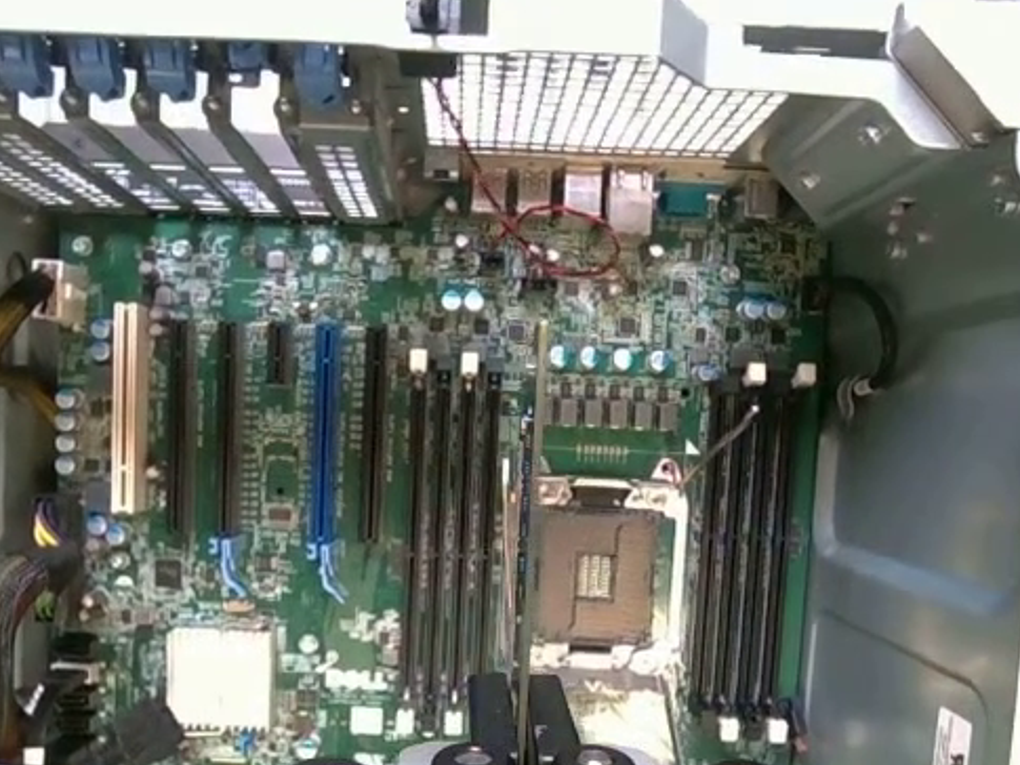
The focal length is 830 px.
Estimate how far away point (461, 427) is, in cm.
34.6
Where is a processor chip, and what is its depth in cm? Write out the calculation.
Location: (598, 553)
Edge pixels: (595, 644), (600, 512)
Apparent span = sqrt((600 - 595)**2 + (644 - 512)**2) = 132 px
Real span ~ 5.7 cm
Distance from the camera = focal length * real span / apparent span = 830 * 5.7 / 132 = 35.8 cm
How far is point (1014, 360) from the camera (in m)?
0.217
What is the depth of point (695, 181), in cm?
32.7
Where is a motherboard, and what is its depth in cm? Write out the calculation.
Location: (377, 467)
Edge pixels: (80, 533), (811, 493)
Apparent span = sqrt((811 - 80)**2 + (533 - 493)**2) = 732 px
Real span ~ 31.1 cm
Distance from the camera = focal length * real span / apparent span = 830 * 31.1 / 732 = 35.3 cm
